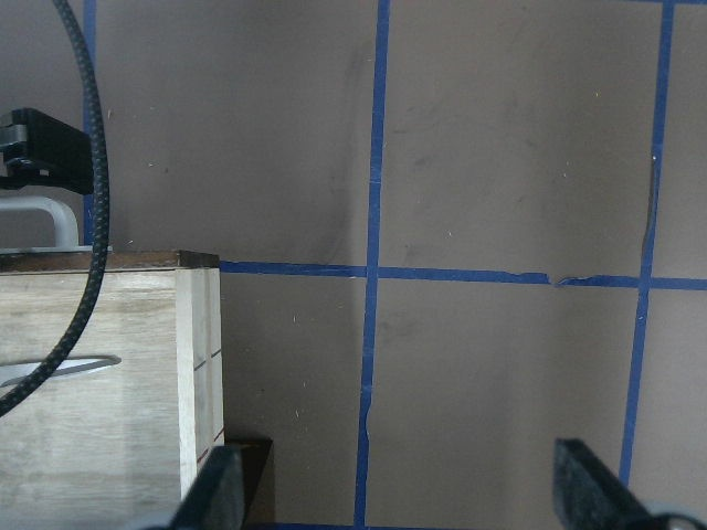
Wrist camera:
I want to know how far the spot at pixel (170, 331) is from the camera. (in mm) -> 336 millimeters from the camera.
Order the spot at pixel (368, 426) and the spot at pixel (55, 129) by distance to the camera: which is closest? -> Closer: the spot at pixel (55, 129)
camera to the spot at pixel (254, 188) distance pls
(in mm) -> Its depth is about 431 millimeters.
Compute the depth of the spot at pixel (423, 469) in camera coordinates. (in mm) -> It's about 457 millimeters away.
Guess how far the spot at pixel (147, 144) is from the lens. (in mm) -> 426 millimeters from the camera.
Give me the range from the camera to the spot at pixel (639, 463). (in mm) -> It's roughly 459 millimeters from the lens.
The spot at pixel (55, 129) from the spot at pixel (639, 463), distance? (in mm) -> Around 521 millimeters, point to point.
